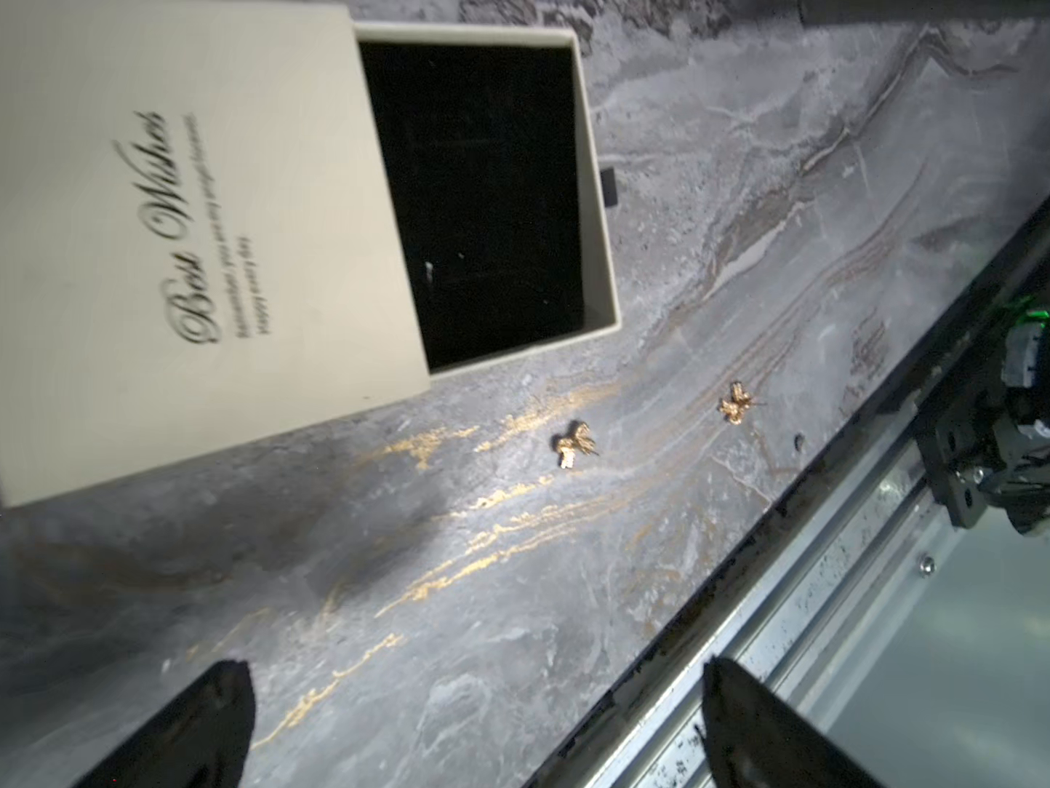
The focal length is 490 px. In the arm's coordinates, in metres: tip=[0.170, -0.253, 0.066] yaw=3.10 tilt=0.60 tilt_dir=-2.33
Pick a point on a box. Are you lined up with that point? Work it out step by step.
Box: pixel (249, 216)
Where the gripper would land if lowered straight down: (400, 585)
Offset right in the picture ≈ -0.040 m
Offset up in the picture ≈ 0.088 m
Picture right, in the arm's axes = (cos(yaw), sin(yaw)) = (cos(3.10), sin(3.10)) = (-0.999, 0.042)
Picture up, in the arm's axes = (-sin(yaw), cos(yaw)) = (-0.042, -0.999)
Move = offset right × picture right + offset up × picture up = -0.040 × (-0.999, 0.042) + 0.088 × (-0.042, -0.999) = (0.036, -0.090) m
Goal = tip + move = (0.170, -0.253) + (0.036, -0.090) = (0.206, -0.343) m
Distance to move = √(0.036² + (-0.090)²) = 0.097 m
Lined up (within 0.02 m)? 0.097 ≥ 0.02, so no
